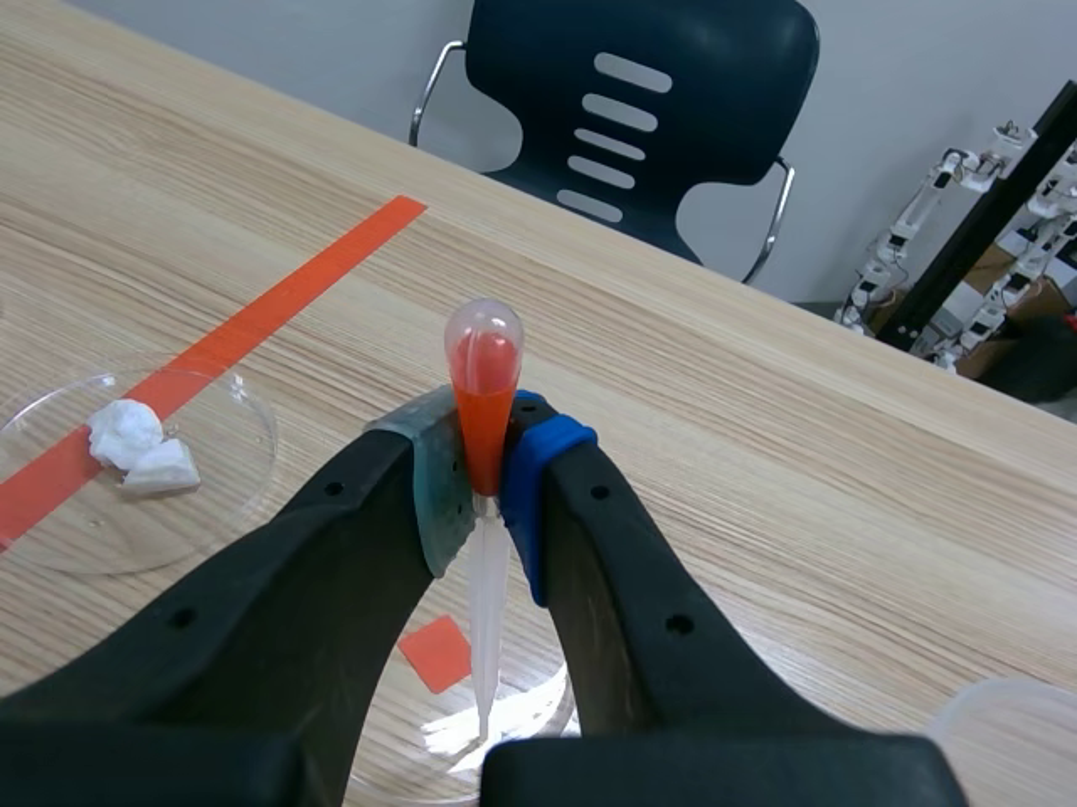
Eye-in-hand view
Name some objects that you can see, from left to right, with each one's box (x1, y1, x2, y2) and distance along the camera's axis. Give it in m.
- clear petri dish: [0, 355, 276, 573], 0.248 m
- white cotton ball: [88, 398, 163, 471], 0.220 m
- white cotton ball: [121, 439, 200, 494], 0.220 m
- clear petri dish: [348, 546, 579, 807], 0.189 m
- dark blue chair: [409, 0, 820, 282], 0.923 m
- clear plastic container: [444, 299, 525, 496], 0.084 m
- clear plastic container: [927, 679, 1077, 807], 0.240 m

